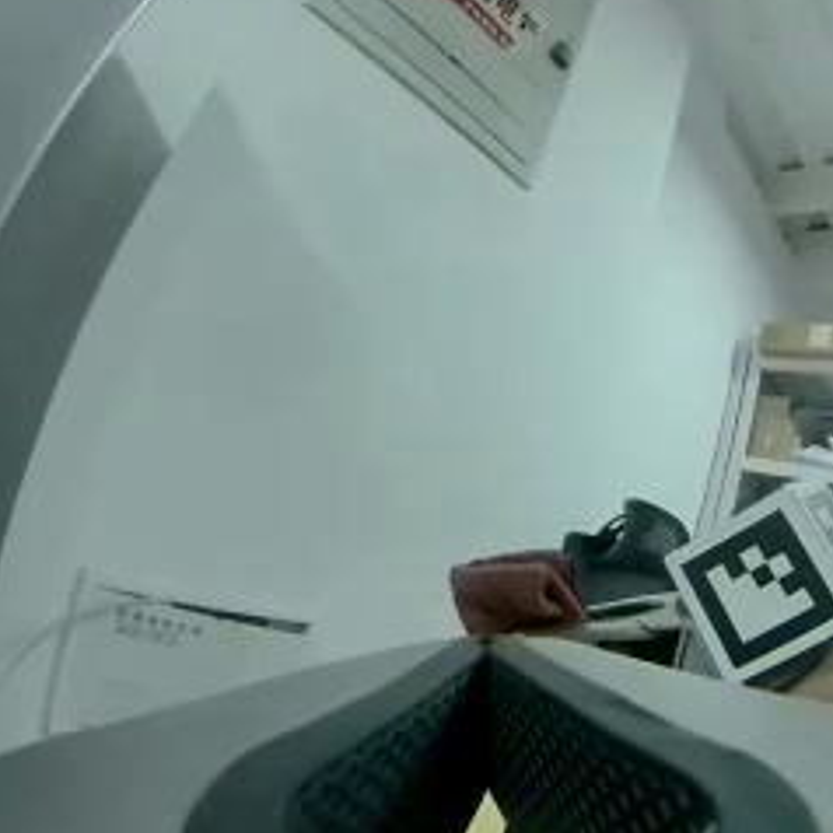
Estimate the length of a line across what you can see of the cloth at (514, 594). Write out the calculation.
True size ≈ 7.6 cm
Edge pixels: (454, 600), (580, 588)
Size in pixels = √((580 - 454)² + (600 - 588)²) = 127 px
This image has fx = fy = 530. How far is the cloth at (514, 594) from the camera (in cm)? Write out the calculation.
Depth = focal length · true size / size in pixels = 530 · 7.6 / 127 = 31.7 cm
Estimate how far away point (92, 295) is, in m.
0.508
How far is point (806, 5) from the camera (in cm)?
149.1
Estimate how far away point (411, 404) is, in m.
0.785
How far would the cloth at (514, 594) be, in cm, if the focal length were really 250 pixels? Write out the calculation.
Depth = focal length · true size / size in pixels = 250 · 7.6 / 127 = 15.0 cm
